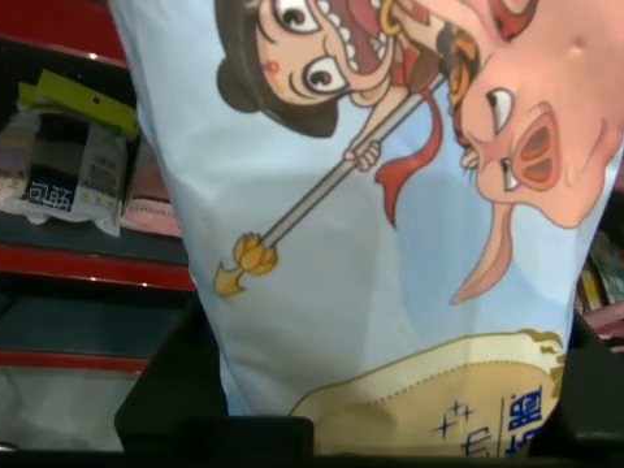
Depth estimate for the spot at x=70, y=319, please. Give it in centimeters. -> 95.0 cm
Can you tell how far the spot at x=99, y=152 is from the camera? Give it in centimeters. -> 67.6 cm
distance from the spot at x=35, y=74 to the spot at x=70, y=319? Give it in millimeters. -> 513 mm
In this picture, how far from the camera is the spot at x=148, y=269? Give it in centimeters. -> 65.7 cm
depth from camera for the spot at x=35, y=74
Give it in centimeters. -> 70.9 cm
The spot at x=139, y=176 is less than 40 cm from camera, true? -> no
